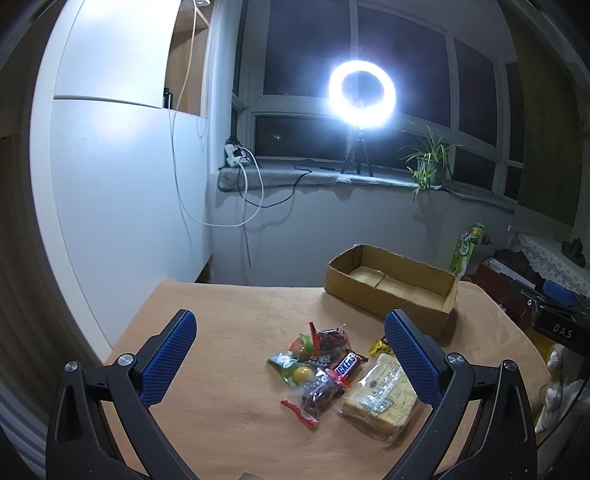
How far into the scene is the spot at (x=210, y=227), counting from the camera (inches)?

~32.5 in

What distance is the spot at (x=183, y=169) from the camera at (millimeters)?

~551 mm

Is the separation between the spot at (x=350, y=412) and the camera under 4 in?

no

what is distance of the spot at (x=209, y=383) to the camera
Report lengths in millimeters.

~249 mm

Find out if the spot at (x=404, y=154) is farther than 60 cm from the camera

yes

